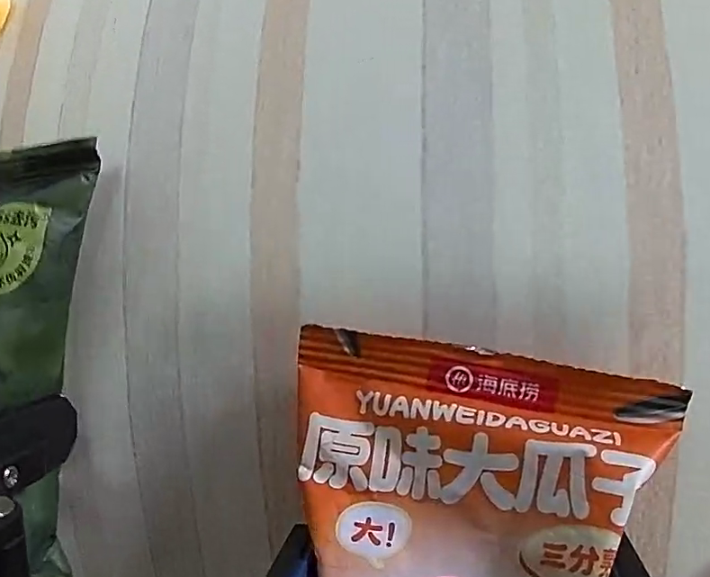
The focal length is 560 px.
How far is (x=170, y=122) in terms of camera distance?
12.2 centimetres

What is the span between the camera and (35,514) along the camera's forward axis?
0.390 feet

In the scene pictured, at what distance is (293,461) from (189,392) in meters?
0.028

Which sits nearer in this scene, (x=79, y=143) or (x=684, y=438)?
(x=684, y=438)

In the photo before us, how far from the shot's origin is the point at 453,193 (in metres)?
0.110

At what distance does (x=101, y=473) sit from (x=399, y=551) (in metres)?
0.080

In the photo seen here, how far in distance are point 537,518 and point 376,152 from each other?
0.253 feet

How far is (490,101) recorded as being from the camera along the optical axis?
110 mm

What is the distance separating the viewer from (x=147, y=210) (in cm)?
12.2

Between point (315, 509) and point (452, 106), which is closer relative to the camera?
point (315, 509)

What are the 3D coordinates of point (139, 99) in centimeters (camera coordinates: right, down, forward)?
(-5.4, -4.8, 12.4)

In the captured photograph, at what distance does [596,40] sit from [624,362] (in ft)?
0.233

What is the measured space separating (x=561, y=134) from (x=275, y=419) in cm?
8.4

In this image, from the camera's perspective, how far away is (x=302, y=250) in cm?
11.5

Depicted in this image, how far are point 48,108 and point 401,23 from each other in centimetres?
9.5

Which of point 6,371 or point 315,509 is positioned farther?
point 6,371

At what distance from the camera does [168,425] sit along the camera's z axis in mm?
119

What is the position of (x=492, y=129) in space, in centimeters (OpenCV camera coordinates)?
(2.7, -3.3, 10.9)

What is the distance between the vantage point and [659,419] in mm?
76

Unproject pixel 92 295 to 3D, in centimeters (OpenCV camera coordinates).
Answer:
(-6.4, -0.1, 12.4)

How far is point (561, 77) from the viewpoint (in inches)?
4.21
